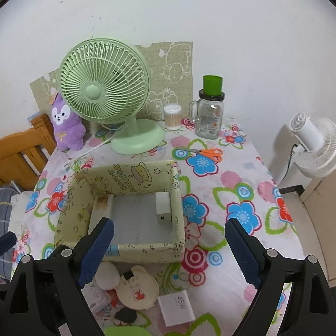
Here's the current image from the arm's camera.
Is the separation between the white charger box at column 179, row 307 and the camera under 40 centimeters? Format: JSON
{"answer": true}
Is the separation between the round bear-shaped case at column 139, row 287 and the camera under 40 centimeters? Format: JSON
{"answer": true}
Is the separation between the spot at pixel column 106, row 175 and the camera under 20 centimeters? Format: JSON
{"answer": false}
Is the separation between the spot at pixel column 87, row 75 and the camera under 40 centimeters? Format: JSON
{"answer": true}
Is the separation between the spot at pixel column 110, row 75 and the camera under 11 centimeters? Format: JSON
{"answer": false}
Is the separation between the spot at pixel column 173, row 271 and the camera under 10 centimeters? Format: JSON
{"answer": false}
